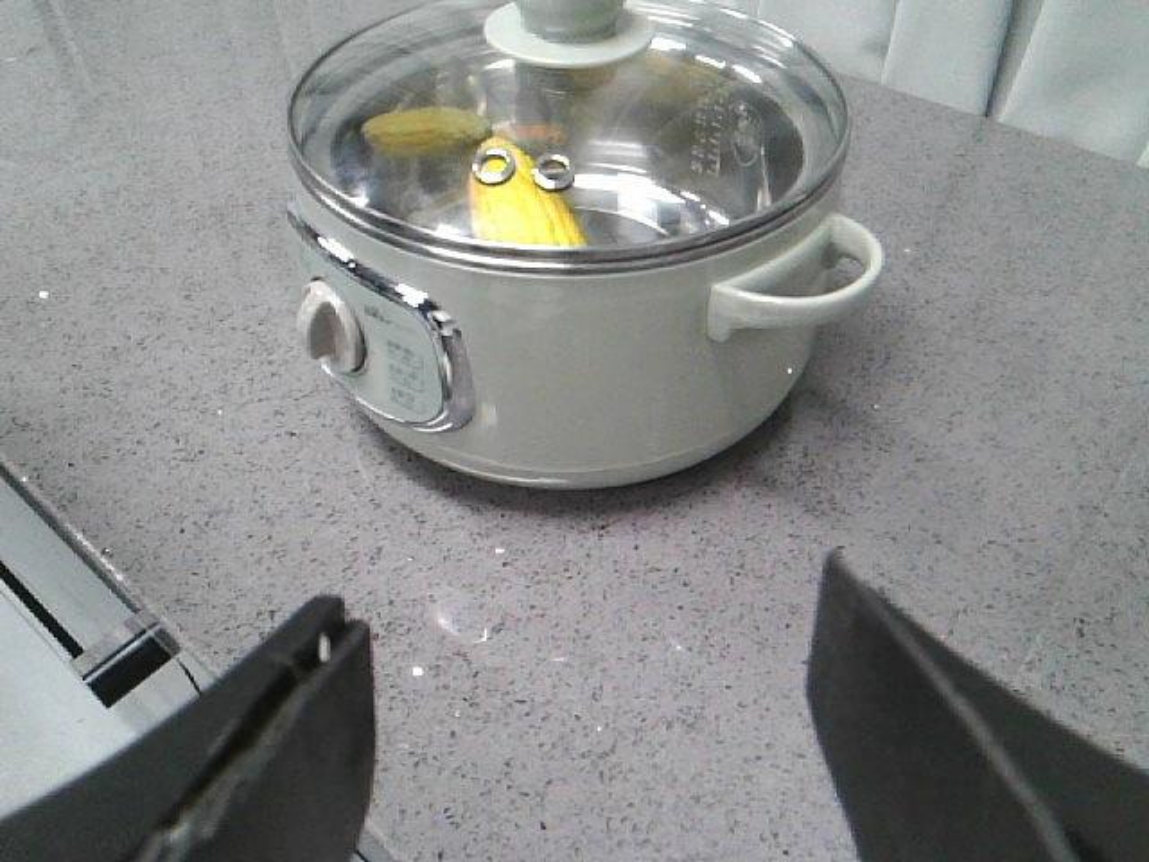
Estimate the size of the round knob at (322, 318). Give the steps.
True size: about 3.7 cm
Edges: (307, 287), (349, 372)
Apparent size = sqrt((349 - 307)^2 + (372 - 287)^2) = 95 px
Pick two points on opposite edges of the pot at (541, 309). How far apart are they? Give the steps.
True size: about 22.5 cm
Edges: (298, 244), (878, 244)
Apparent size = 878 - 298 = 580 px
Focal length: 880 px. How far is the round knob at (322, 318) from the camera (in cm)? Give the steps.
Distance from the camera = focal length * true size / apparent size = 880 * 3.7 / 95 = 34.3 cm
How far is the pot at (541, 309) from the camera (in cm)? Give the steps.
Distance from the camera = focal length * true size / apparent size = 880 * 22.5 / 580 = 34.1 cm
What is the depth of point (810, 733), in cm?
32.6
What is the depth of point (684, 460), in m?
0.380
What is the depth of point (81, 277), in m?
0.528
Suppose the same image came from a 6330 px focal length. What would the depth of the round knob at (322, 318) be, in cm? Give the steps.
Distance from the camera = focal length * true size / apparent size = 6330 * 3.7 / 95 = 246.5 cm
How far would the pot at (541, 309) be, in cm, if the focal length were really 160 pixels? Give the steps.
Distance from the camera = focal length * true size / apparent size = 160 * 22.5 / 580 = 6.2 cm
